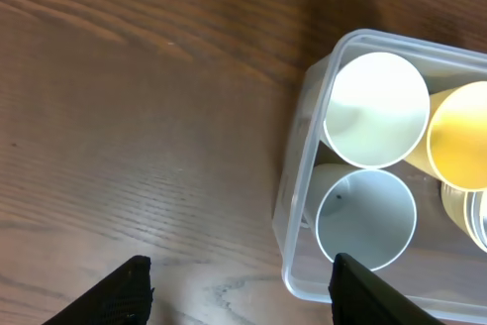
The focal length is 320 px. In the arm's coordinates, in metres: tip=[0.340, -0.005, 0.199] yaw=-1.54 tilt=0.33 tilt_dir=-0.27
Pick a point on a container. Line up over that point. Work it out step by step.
Container: pixel (456, 281)
Going straight down, the gripper lands at: (210, 160)
Offset right in the image ≈ 0.269 m
Offset up in the image ≈ -0.134 m
Image right, in the arm's axes = (cos(yaw), sin(yaw)) = (cos(-1.54), sin(-1.54)) = (0.031, -1.000)
Image up, in the arm's axes = (-sin(yaw), cos(yaw)) = (1.000, 0.031)
Move = offset right · image right + offset up · image up = 0.269 · (0.031, -1.000) + (-0.134) · (1.000, 0.031) = (-0.126, -0.273) m
Goal = tip + move = (0.340, -0.005) + (-0.126, -0.273) = (0.214, -0.278) m
Distance to move = √((-0.126)² + (-0.273)²) = 0.301 m
Lined up before moving (within 0.02 m)? 0.301 ≥ 0.02, so no
